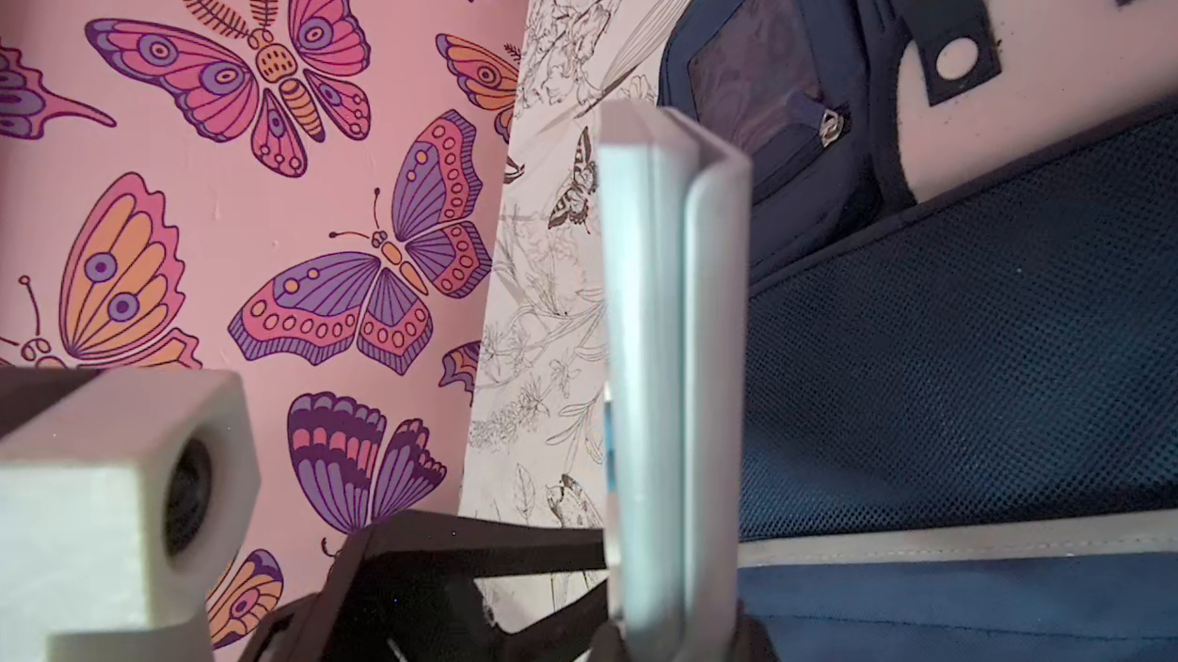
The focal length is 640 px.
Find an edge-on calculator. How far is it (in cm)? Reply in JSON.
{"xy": [669, 383], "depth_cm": 7.5}
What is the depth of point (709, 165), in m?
0.071
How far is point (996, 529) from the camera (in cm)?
19.4
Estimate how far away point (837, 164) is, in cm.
26.7
